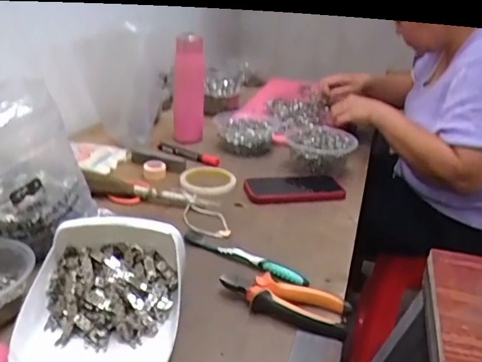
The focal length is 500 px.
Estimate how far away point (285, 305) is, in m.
0.56
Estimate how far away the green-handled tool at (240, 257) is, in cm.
65.4
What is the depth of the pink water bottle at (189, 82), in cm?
102.9
